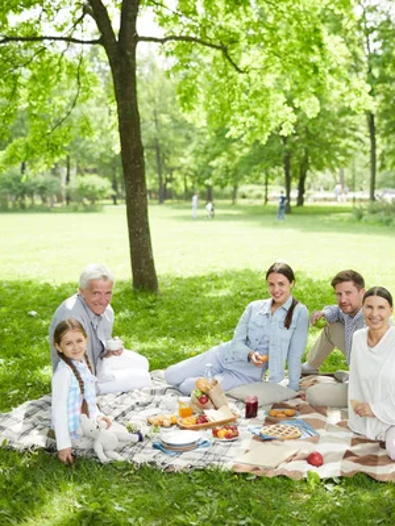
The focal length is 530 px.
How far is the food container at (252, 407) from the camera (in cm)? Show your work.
Edges: (251, 395), (251, 418)
Real span ≈ 25.7 cm
Span in the image = 418 − 395 = 23 px
Distance = focal length × real span ÷ span in the image = 530 × 25.7 ÷ 23 = 592.2 cm
